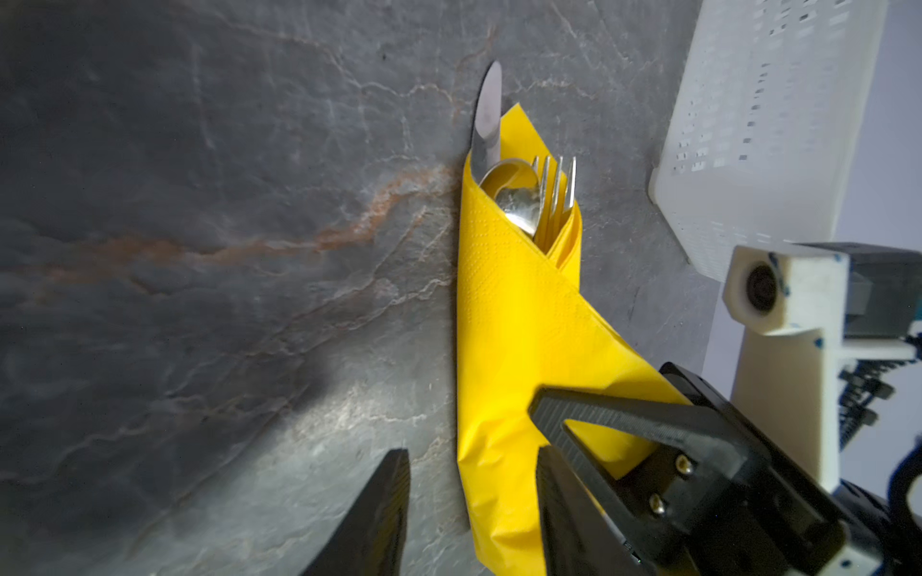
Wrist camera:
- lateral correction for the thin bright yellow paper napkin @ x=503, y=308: Right
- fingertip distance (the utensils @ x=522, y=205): 100 millimetres
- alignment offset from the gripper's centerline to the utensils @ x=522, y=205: 27 millimetres to the right; 52 millimetres up
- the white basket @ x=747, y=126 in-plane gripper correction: 186 millimetres to the right; 79 millimetres up
